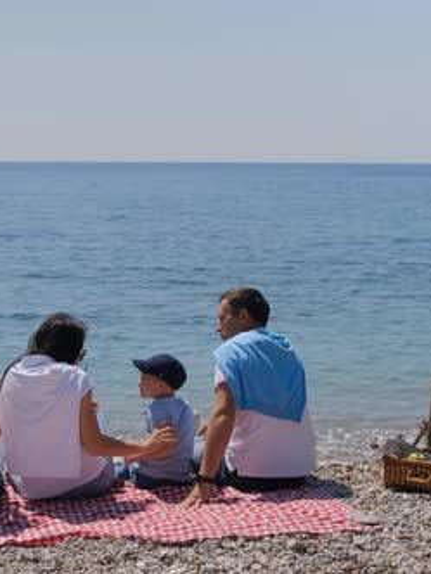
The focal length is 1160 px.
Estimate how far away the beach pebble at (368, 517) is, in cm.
680.9
